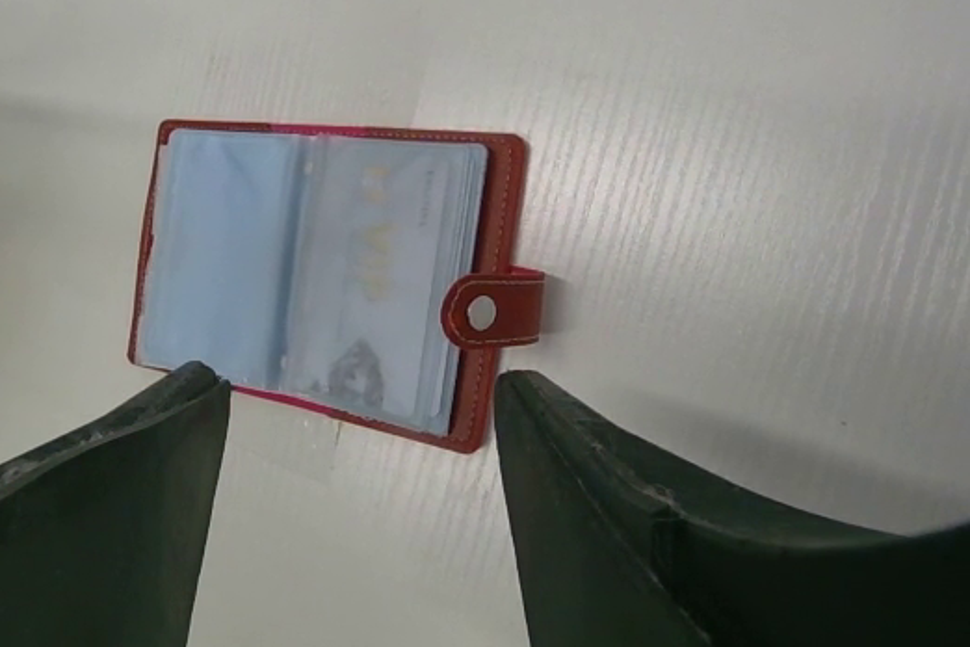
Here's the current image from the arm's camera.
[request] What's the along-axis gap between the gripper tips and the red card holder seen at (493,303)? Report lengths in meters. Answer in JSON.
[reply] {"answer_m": 0.046}
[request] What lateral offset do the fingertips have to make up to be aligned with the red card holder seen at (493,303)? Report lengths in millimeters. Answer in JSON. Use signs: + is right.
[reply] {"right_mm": 32}
